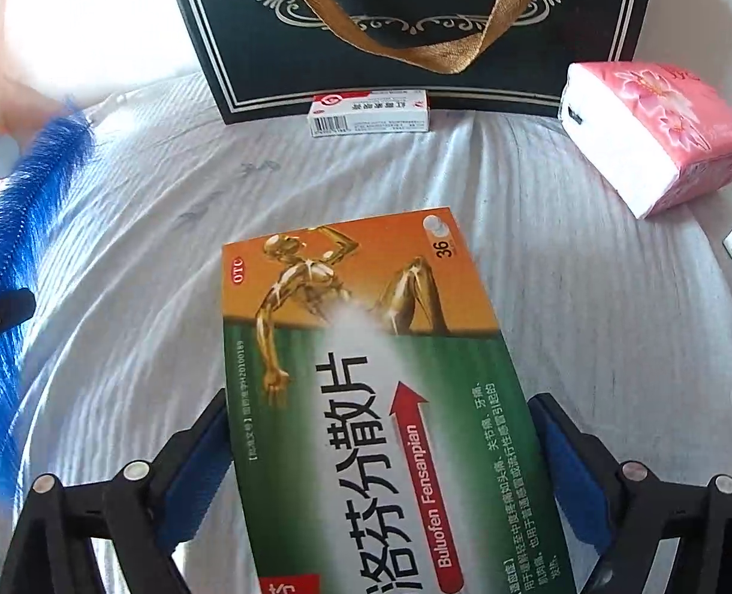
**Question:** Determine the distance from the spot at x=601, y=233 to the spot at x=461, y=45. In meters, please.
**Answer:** roughly 0.122 m

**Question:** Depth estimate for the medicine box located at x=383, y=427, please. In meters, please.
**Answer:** roughly 0.087 m

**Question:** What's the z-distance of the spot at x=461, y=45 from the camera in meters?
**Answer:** roughly 0.158 m

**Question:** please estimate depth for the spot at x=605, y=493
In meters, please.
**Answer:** roughly 0.058 m

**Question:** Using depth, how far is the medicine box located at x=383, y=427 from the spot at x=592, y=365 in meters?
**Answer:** roughly 0.090 m

